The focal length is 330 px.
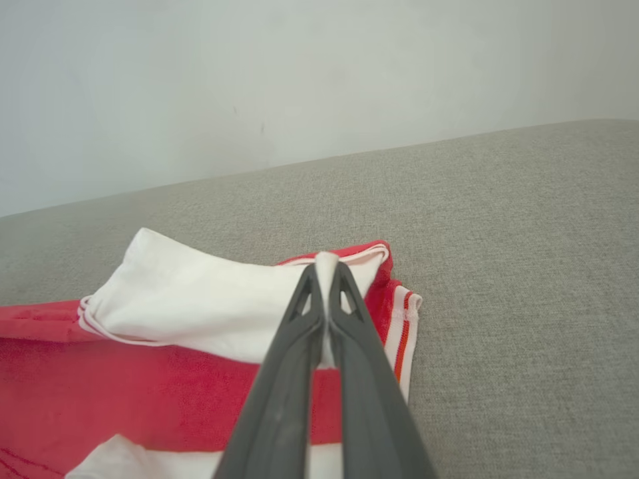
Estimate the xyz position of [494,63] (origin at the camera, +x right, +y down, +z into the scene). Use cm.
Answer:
(23.6, -23.8, 43.9)

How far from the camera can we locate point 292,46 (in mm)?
468

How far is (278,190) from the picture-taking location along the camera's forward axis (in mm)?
336

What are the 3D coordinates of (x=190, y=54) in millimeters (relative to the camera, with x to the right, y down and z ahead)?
(-184, -265, 494)

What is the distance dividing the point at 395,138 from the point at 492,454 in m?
0.469

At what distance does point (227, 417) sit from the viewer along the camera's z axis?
156 mm

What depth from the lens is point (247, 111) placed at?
528 mm

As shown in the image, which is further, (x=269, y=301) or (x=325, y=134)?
(x=325, y=134)

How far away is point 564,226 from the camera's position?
7.91 inches

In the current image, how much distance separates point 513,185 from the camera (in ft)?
0.815

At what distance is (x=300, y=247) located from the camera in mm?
242

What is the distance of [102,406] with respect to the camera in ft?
0.581

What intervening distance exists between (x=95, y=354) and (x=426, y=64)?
1.613ft

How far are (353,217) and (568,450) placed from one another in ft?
0.628

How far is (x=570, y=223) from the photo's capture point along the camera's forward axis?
0.202 m

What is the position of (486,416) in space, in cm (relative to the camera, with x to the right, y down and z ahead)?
(7.1, 7.5, 12.7)

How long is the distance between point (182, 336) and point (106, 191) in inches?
24.60

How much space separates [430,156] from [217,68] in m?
0.351

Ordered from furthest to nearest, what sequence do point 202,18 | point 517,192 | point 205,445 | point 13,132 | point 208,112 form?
point 13,132 > point 208,112 > point 202,18 > point 517,192 > point 205,445

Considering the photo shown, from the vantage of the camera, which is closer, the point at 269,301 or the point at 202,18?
the point at 269,301

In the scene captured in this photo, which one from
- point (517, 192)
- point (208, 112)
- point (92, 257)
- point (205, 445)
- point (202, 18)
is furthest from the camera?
point (208, 112)

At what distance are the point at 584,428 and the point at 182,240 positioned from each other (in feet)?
0.973

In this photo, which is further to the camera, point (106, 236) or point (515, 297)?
point (106, 236)
